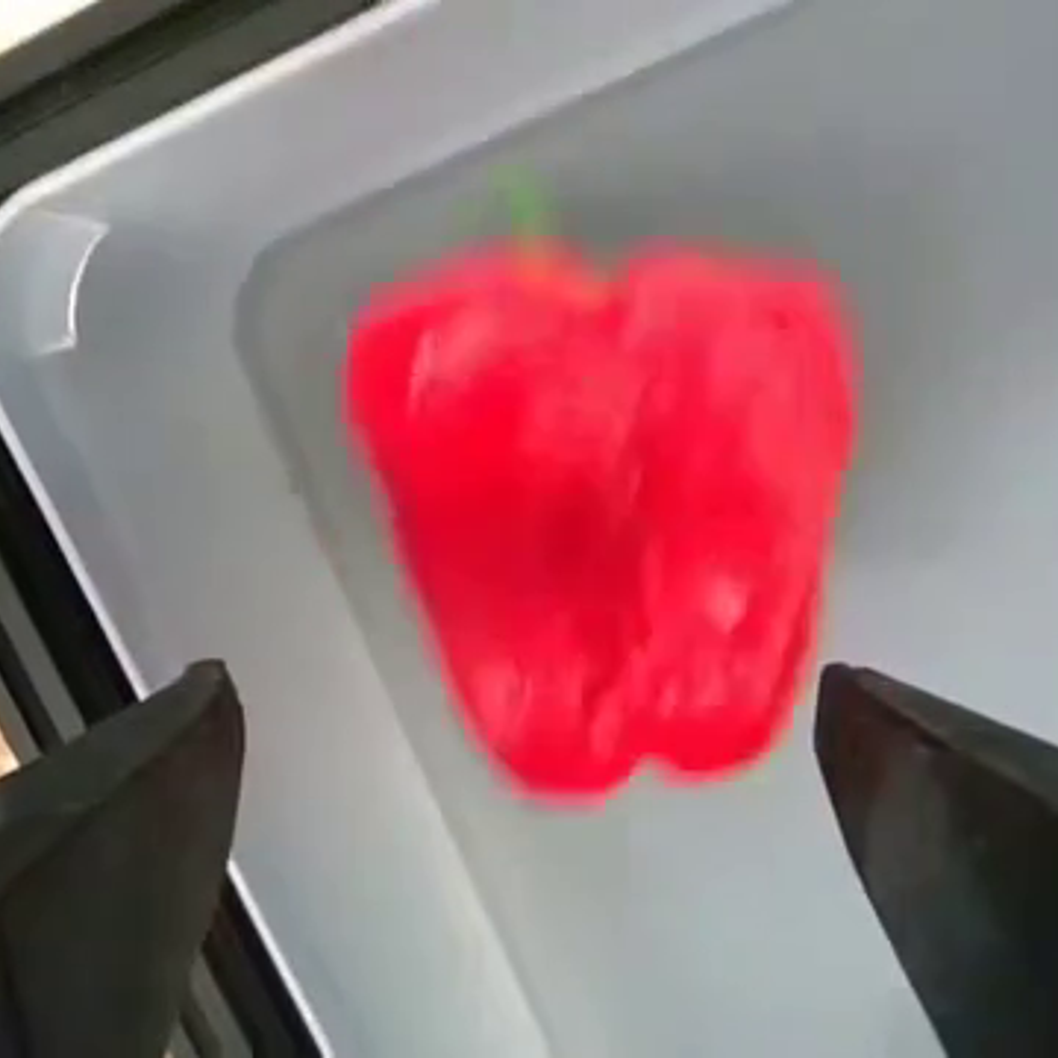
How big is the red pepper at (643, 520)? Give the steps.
Real size: about 5.6 cm
Edge pixels: (389, 520), (830, 520)
Apparent size = 830 - 389 = 441 px
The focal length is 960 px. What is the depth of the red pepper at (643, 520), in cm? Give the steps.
Depth = focal length * real size / apparent size = 960 * 5.6 / 441 = 12.2 cm
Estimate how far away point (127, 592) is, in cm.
13.7
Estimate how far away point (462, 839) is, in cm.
20.8
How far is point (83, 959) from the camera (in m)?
0.07
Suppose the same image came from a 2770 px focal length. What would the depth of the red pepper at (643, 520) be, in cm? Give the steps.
Depth = focal length * real size / apparent size = 2770 * 5.6 / 441 = 35.2 cm
